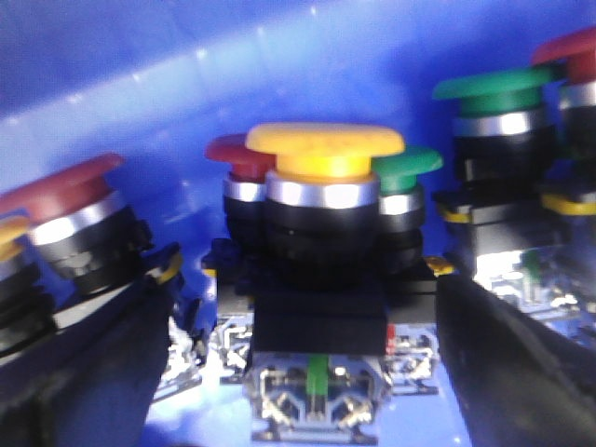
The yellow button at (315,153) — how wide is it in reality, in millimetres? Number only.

14

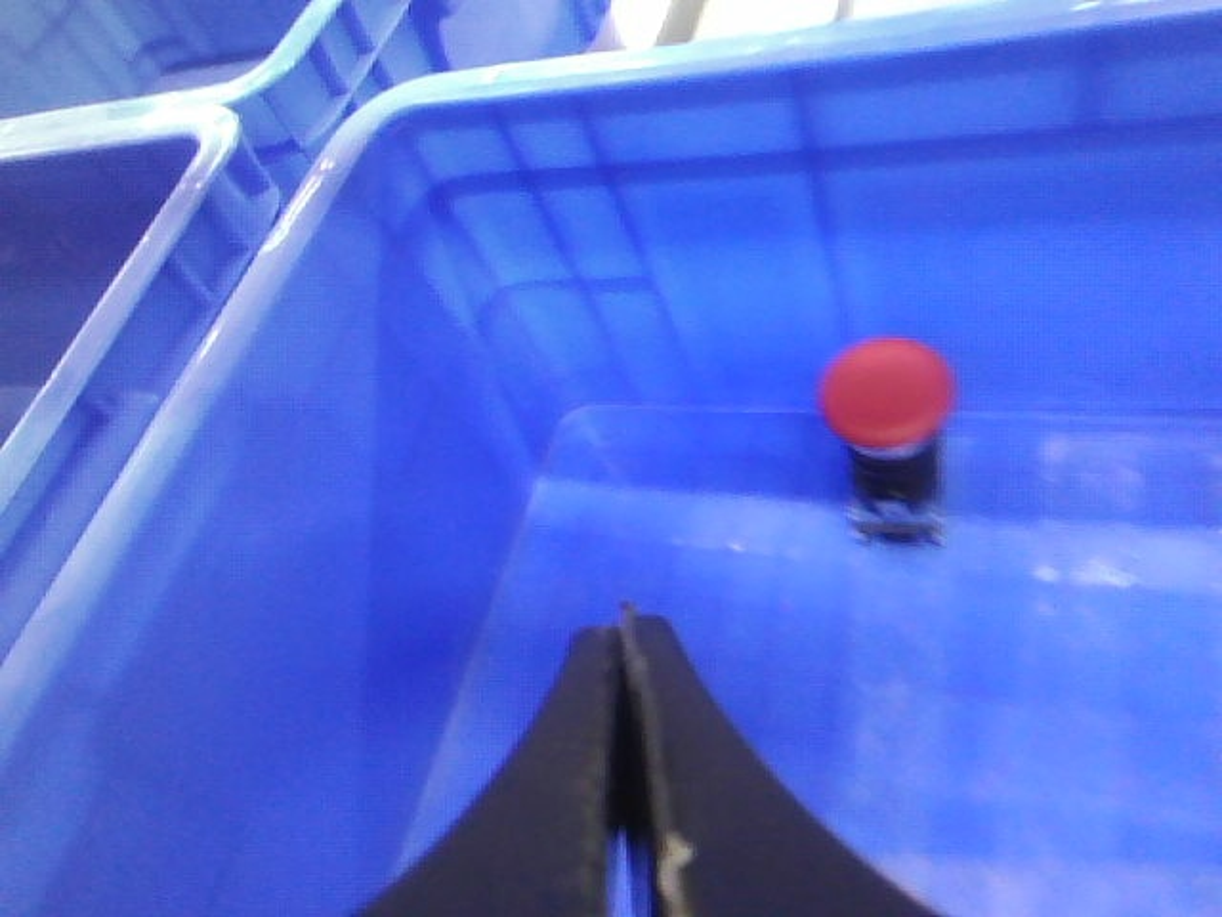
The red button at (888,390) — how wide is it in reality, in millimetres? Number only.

38

